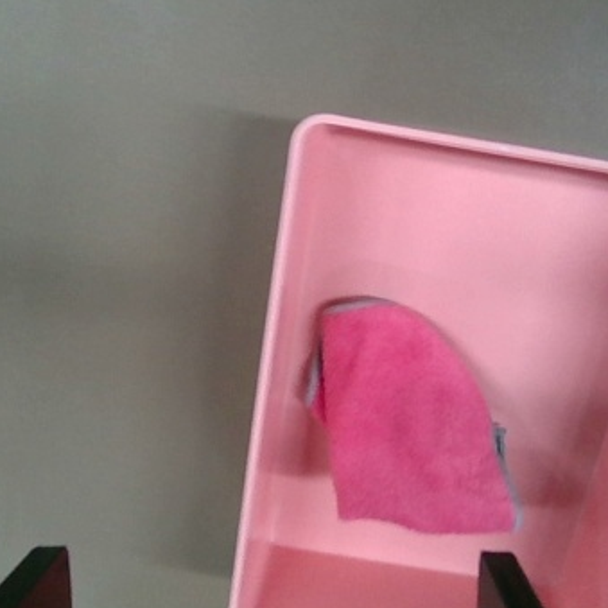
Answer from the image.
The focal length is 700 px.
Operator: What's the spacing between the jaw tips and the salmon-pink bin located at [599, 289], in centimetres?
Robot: 34 centimetres.
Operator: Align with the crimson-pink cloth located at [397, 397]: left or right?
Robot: Right.
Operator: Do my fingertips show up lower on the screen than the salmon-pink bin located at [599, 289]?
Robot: Yes.
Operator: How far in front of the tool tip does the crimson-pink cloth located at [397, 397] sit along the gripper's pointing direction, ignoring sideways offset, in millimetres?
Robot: 259 millimetres.
